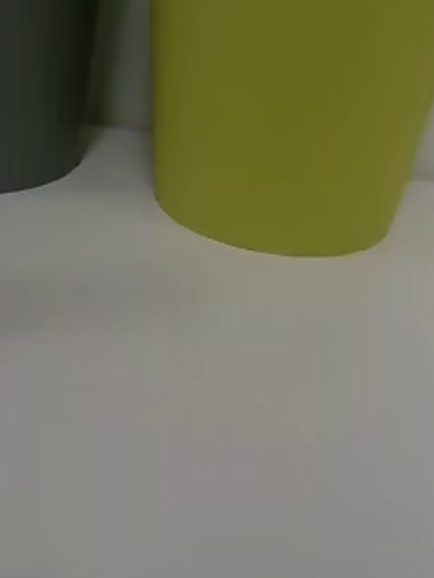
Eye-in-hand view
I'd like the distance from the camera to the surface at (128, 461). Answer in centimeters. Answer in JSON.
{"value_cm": 27}

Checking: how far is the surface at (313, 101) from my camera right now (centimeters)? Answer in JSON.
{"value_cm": 39}

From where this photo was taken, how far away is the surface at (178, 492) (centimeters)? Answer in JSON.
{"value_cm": 26}

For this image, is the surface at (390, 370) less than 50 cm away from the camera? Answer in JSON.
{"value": true}

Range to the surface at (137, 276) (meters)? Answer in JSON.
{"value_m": 0.40}

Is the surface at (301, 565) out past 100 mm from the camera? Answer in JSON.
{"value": true}

